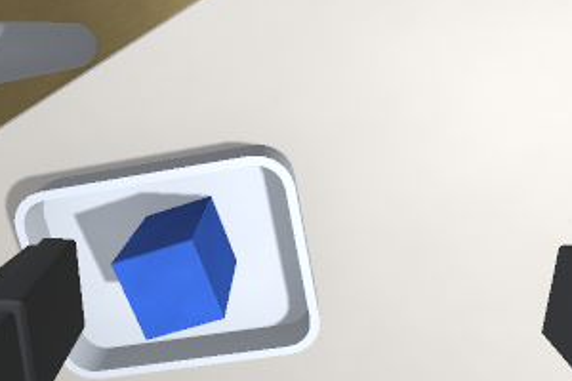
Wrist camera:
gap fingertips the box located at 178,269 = 22.8 centimeters
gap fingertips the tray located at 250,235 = 29.4 centimeters
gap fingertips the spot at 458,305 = 35.3 centimeters
